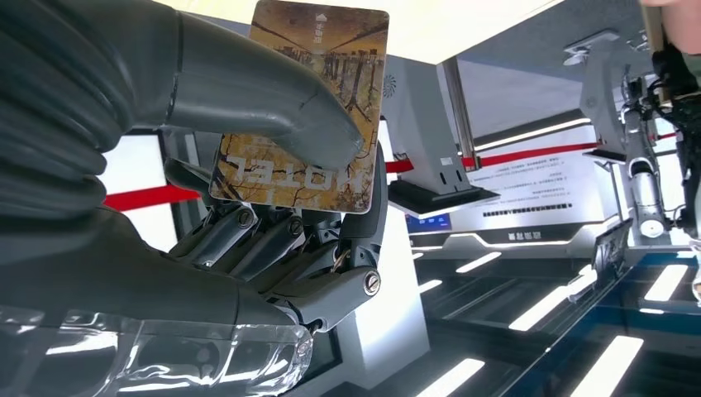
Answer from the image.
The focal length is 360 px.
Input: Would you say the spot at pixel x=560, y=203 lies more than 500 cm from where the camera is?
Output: yes
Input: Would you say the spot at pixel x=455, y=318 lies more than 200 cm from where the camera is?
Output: yes
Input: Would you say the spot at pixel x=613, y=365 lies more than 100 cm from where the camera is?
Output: yes
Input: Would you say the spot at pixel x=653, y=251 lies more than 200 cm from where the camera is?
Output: yes
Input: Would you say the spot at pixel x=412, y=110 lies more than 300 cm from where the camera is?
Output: no
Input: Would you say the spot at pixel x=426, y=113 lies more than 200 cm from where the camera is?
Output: no
